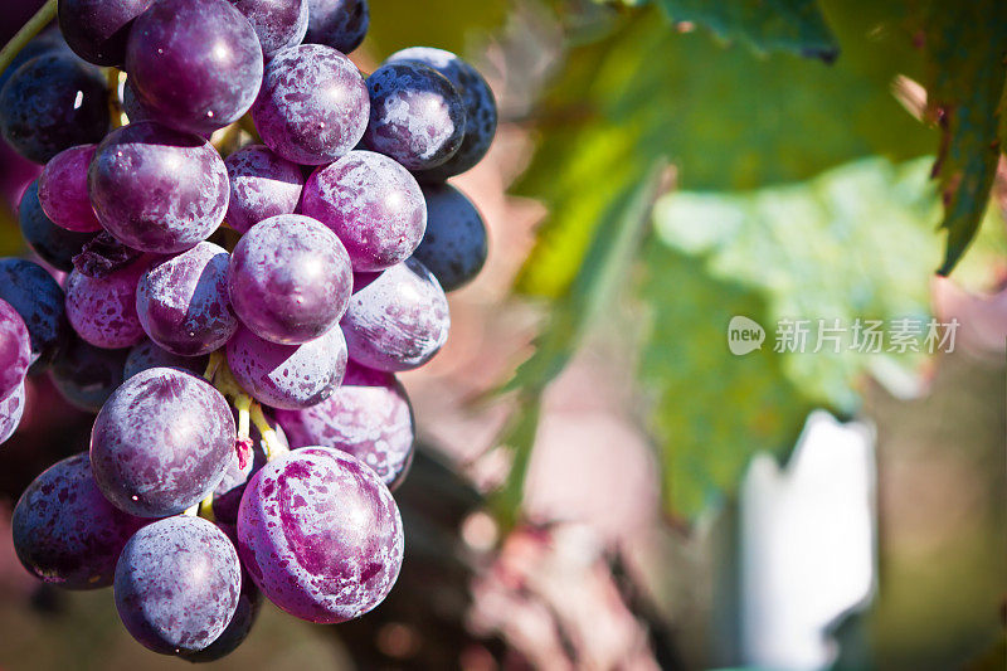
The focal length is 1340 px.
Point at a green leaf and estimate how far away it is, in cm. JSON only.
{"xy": [770, 287], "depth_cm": 28.2}
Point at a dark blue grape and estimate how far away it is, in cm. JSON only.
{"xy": [178, 584], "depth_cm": 17.1}
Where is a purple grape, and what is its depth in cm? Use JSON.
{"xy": [320, 535], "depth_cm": 17.3}
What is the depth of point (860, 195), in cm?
28.6
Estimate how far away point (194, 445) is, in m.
0.17
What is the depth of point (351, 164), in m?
0.18
